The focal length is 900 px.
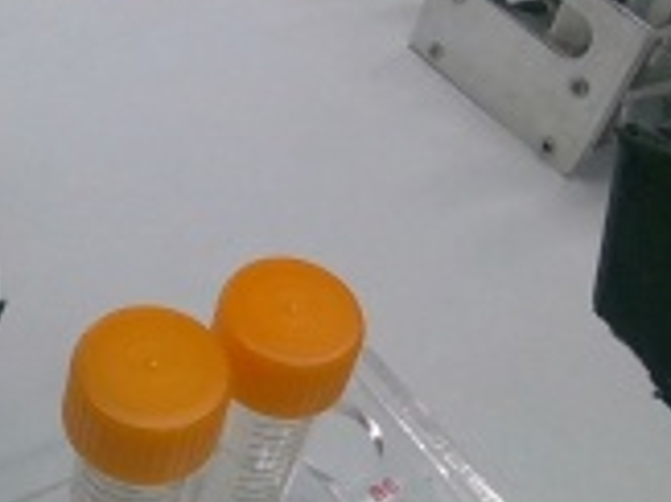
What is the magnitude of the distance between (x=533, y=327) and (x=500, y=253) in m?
0.03

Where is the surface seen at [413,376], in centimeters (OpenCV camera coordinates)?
(2.3, 3.8, 28.6)

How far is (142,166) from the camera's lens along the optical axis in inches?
12.63

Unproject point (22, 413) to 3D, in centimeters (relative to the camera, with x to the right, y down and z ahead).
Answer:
(-8.5, 4.4, 23.8)

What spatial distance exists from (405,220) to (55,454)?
15.8 cm

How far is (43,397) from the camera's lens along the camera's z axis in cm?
24.4

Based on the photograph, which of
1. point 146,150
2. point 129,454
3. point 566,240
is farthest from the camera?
point 566,240

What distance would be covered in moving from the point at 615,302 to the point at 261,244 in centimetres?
20.9

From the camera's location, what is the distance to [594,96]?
0.36 meters

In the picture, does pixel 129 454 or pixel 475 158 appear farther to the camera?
pixel 475 158

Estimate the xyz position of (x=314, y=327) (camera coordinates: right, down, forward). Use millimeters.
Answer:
(-3, 10, 125)

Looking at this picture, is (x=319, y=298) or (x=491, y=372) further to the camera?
(x=491, y=372)

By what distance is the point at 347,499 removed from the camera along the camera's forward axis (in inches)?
6.64

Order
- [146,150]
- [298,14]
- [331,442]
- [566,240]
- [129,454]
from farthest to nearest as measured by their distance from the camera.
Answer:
[298,14] > [566,240] > [146,150] > [331,442] > [129,454]

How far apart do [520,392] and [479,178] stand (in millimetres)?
103

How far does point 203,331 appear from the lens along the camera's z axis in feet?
0.39

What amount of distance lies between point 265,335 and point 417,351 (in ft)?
0.58

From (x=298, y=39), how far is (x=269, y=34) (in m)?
0.01

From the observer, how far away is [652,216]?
0.10m

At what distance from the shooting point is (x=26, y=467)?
0.23m

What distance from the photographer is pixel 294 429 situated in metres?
0.13

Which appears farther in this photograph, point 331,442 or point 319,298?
point 331,442

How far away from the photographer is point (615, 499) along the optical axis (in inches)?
10.78
